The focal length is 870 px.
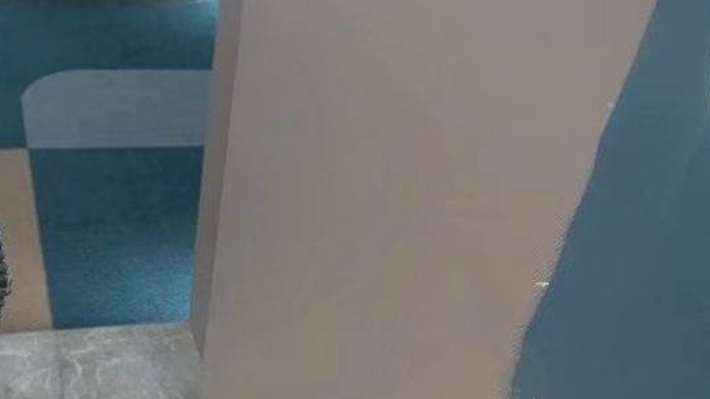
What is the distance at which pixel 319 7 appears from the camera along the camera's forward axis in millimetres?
577

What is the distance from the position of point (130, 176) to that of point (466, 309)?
1.776 m

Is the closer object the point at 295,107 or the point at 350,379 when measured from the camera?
the point at 350,379

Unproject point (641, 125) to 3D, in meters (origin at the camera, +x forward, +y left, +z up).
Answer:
(0.148, -0.045, 0.011)

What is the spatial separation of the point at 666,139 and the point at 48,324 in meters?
1.507

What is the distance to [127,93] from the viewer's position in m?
2.382

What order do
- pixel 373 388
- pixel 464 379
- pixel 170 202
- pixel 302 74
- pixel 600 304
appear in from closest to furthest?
1. pixel 600 304
2. pixel 464 379
3. pixel 373 388
4. pixel 302 74
5. pixel 170 202

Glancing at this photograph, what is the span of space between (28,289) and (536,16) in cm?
146.4

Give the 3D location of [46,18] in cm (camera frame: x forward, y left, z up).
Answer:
(275.2, 98.4, 57.3)

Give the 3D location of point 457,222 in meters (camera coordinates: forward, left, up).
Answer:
(0.335, -0.037, -0.010)

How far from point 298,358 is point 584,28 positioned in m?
0.378

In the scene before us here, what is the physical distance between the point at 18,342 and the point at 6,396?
0.137 metres

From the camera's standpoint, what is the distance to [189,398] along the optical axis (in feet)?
4.564

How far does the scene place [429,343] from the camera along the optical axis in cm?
35.2

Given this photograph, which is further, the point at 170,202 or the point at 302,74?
the point at 170,202

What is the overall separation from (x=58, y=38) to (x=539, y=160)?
2.575 m

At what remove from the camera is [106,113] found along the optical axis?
2.252m

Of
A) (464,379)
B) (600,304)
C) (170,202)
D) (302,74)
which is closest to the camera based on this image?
(600,304)

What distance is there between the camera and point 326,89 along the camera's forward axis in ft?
1.801

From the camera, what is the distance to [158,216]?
6.132 ft

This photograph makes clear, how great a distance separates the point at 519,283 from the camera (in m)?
0.282

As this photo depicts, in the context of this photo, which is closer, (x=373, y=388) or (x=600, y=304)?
(x=600, y=304)

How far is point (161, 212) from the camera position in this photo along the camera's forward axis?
188.1 centimetres
